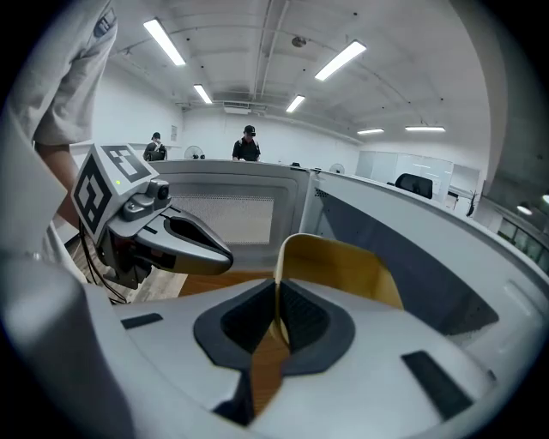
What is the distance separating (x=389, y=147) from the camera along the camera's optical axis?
388.0cm

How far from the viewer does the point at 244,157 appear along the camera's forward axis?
224.1 cm

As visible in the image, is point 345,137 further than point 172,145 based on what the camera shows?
Yes

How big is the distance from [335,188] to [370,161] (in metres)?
6.652

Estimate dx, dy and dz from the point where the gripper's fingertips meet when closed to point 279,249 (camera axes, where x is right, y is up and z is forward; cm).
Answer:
(0.9, -2.8, 19.3)

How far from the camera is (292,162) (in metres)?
5.406

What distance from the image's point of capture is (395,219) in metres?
0.090

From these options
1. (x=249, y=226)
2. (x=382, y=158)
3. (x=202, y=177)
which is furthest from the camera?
(x=382, y=158)

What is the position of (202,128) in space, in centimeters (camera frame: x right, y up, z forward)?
(-308.8, 352.5, 420.1)

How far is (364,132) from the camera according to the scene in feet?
12.953

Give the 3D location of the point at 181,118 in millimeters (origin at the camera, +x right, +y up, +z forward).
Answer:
(-3937, 3923, 3772)

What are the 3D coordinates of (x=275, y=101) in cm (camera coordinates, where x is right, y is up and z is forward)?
(-9.0, 422.3, 388.6)

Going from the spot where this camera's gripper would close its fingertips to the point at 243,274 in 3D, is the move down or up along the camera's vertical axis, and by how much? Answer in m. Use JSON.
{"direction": "down", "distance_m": 0.104}

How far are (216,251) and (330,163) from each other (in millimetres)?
6528

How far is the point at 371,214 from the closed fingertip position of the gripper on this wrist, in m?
0.117

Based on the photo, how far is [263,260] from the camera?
308 millimetres

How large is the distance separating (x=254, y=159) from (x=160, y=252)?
8.264 feet

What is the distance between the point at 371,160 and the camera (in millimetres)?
4818

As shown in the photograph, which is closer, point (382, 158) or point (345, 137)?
point (382, 158)

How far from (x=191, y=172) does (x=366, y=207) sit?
0.263 meters

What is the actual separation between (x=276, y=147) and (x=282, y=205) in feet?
18.195

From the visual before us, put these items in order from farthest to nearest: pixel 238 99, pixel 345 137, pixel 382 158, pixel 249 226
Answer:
pixel 345 137 > pixel 382 158 > pixel 238 99 > pixel 249 226

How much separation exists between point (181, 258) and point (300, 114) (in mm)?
5966

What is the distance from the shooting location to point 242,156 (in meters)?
2.225

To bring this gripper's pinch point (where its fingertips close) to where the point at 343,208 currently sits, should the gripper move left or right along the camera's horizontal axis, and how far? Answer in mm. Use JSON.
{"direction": "right", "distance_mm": 159}

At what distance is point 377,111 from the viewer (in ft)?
10.219

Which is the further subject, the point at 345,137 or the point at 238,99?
the point at 345,137
